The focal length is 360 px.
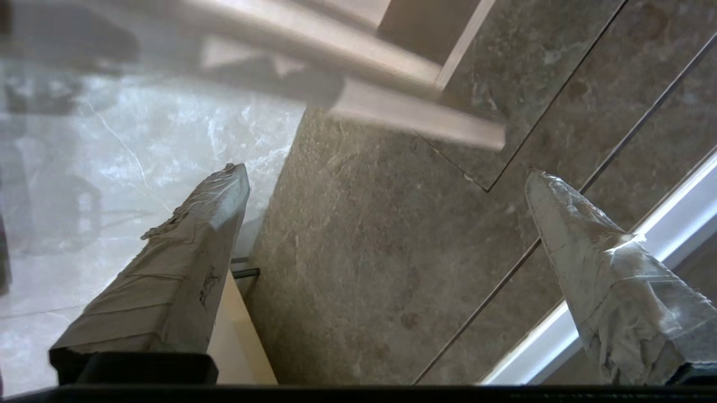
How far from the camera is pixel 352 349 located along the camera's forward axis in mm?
640

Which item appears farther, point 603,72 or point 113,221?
point 113,221

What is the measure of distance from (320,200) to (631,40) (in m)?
0.530

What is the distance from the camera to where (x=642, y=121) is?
332 millimetres

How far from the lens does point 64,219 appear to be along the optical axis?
64.5cm

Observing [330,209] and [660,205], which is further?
[330,209]

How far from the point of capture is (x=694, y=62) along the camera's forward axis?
30.5cm

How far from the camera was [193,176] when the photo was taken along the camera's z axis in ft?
2.400

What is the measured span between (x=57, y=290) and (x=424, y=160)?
0.753 meters

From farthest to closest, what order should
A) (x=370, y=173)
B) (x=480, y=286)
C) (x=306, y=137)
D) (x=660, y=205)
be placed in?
(x=306, y=137)
(x=370, y=173)
(x=480, y=286)
(x=660, y=205)

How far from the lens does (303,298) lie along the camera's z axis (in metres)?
0.764

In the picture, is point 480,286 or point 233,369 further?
point 233,369

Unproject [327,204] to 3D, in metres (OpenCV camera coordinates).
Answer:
(-0.066, 0.004, 0.703)

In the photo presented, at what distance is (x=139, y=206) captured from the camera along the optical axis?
706mm

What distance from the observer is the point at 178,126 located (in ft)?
2.198

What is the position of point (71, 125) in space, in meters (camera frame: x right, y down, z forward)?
(-0.471, -0.125, 0.577)

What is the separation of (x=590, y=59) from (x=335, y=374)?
2.070ft

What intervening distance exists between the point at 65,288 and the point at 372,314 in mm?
618

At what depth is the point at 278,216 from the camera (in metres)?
0.846

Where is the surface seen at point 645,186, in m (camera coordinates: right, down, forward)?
(0.263, -0.015, 0.330)

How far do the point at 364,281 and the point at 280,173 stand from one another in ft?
1.183

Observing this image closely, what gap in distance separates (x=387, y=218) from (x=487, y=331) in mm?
222

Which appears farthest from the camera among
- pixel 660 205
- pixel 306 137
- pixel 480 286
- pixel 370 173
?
pixel 306 137
